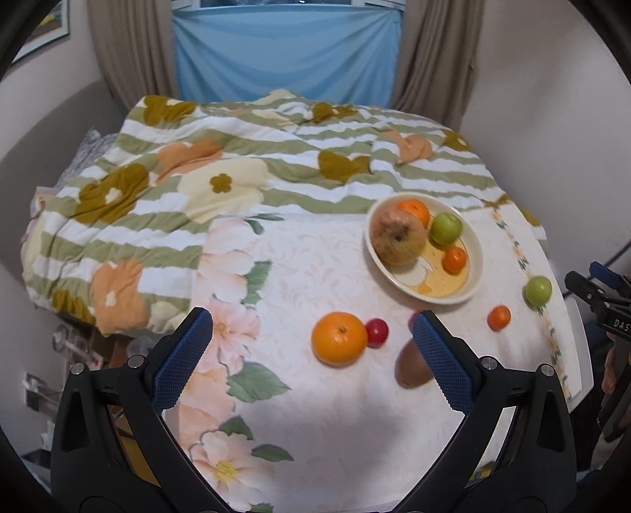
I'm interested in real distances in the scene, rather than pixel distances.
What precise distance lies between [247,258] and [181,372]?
0.848ft

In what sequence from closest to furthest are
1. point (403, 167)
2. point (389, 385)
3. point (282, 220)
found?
point (389, 385) < point (282, 220) < point (403, 167)

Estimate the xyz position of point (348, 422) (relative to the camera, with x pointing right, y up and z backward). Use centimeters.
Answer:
(3.6, -19.2, -20.3)

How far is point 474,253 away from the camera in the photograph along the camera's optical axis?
323 millimetres

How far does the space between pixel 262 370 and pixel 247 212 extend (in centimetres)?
46.5

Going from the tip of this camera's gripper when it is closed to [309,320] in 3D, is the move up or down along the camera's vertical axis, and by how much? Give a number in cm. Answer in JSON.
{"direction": "down", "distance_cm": 5.9}

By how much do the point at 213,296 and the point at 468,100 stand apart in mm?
1544

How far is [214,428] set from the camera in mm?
187

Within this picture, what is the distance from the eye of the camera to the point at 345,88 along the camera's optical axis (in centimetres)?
126.9

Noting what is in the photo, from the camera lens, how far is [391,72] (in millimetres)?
1180

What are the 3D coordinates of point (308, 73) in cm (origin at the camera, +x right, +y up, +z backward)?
(-3.5, 97.8, -117.7)

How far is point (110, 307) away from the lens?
0.438 meters

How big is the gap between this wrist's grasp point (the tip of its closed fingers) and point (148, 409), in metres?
0.100

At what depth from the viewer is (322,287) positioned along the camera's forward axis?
30.4cm

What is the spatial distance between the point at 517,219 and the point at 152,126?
4.018 feet

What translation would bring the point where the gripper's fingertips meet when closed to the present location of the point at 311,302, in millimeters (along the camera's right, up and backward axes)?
(-3, -41, -161)

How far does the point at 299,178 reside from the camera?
71.4cm

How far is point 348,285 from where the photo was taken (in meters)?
0.308

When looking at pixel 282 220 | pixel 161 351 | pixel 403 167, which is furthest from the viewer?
pixel 403 167

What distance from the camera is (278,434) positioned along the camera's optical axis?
0.192m

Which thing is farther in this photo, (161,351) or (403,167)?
(403,167)

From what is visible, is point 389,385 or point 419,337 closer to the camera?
point 419,337

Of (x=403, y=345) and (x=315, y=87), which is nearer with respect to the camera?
(x=403, y=345)

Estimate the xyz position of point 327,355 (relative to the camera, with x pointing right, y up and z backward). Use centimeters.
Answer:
(1.3, -11.2, -21.9)

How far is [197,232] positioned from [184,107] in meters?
0.561

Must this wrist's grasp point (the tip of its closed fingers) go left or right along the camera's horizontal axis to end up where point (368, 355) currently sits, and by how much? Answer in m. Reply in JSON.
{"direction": "right", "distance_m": 0.063}

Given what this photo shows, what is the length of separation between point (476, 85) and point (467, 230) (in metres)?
1.215
